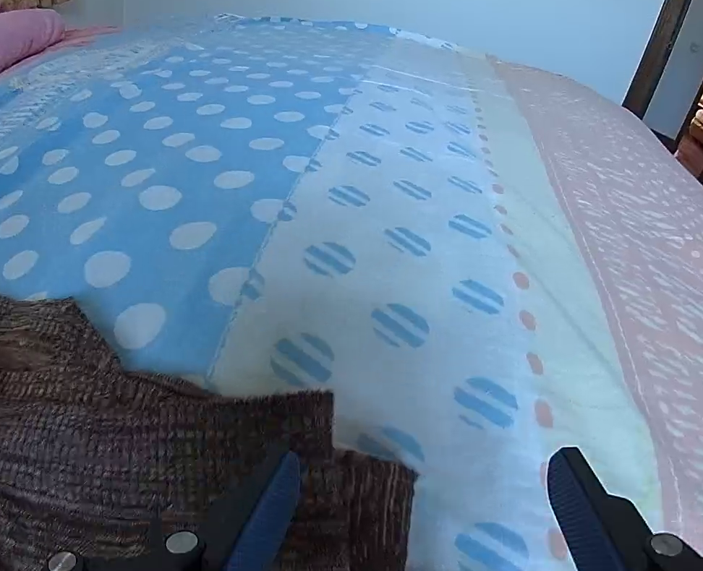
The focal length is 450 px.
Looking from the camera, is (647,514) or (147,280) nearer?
(647,514)

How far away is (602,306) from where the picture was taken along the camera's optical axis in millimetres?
265

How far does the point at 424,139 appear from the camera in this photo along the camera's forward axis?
425mm

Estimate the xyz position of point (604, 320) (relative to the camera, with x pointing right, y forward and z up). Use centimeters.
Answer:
(16.3, 25.4, -2.0)

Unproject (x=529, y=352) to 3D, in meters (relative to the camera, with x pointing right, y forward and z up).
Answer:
(0.095, 0.224, -0.035)

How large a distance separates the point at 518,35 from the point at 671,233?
1680 millimetres

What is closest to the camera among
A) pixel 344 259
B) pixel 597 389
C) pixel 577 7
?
pixel 597 389

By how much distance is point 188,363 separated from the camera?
195 millimetres

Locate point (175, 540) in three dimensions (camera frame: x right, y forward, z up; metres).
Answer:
(-0.035, 0.068, -0.045)

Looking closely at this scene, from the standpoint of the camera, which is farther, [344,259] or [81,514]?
[344,259]

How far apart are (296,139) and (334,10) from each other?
1.692 m

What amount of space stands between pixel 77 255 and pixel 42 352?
0.087 meters

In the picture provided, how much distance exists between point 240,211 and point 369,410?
0.545ft

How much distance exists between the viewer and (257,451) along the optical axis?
151mm

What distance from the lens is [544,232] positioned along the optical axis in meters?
0.322

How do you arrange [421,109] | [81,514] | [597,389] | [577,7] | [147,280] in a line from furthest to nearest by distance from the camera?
[577,7] > [421,109] > [147,280] > [597,389] > [81,514]

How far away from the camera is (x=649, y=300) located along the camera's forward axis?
0.279 meters

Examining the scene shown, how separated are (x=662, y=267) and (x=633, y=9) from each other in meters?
1.908

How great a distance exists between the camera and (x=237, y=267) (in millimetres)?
246

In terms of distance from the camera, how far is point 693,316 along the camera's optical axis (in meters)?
0.273

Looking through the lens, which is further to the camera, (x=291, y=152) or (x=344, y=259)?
(x=291, y=152)

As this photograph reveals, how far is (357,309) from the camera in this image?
232 mm

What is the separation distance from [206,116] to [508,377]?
1.260 feet
